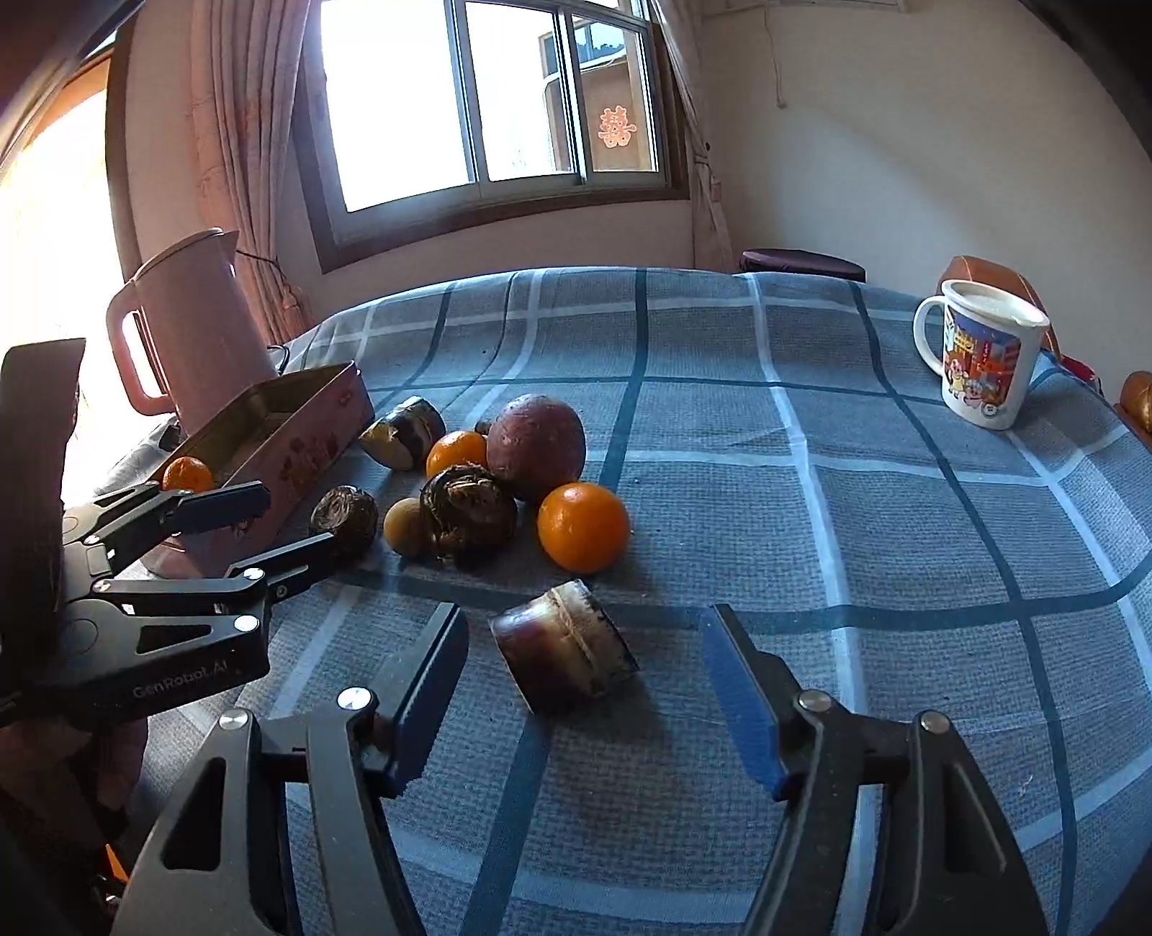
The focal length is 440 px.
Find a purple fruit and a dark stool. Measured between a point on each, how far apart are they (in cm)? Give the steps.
Purple fruit: pixel (538, 450), depth ≈ 19.2 cm
Dark stool: pixel (765, 258), depth ≈ 164.6 cm
Difference across the image ≈ 134.1 cm
Depth difference = 164.6 - 19.2 = 145.4 cm
Distance = √(difference across the image² + depth difference²) = √(134.1² + 145.4²) = 197.8 cm
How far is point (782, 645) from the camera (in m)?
0.143
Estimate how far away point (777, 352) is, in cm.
33.3
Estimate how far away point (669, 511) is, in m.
0.206
